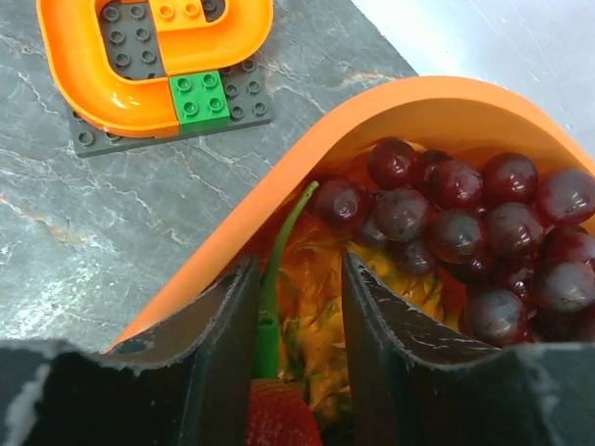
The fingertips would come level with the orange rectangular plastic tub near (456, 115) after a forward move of 44 mm.
